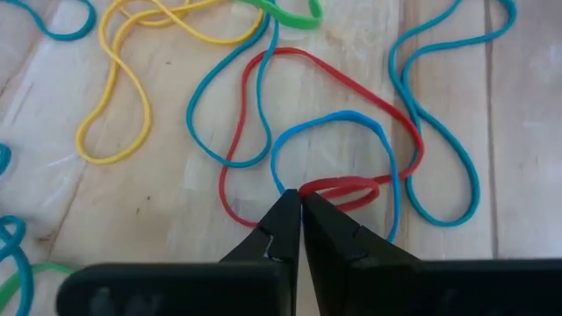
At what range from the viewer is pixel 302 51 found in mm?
139

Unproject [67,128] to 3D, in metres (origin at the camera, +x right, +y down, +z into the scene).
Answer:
(-0.097, -0.013, 0.129)

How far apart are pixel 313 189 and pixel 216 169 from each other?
1.67 inches

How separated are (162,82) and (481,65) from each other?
15.5 centimetres

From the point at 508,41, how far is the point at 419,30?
4.5 cm

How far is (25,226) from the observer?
112 mm

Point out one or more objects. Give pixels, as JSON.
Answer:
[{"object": "red rubber band", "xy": [338, 186]}]

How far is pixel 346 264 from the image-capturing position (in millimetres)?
63

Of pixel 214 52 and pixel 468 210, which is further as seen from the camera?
pixel 214 52

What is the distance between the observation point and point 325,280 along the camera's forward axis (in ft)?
0.256

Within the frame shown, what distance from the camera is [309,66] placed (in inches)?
5.43

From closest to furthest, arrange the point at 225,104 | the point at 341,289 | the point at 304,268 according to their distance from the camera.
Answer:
the point at 341,289, the point at 304,268, the point at 225,104

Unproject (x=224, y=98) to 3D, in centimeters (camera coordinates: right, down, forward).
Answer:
(-2.6, -2.7, 13.3)

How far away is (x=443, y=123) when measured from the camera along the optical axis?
0.129 m

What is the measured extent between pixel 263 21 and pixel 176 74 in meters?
0.051

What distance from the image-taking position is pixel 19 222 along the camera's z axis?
0.112 metres

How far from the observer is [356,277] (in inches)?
2.28

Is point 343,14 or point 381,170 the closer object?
point 381,170
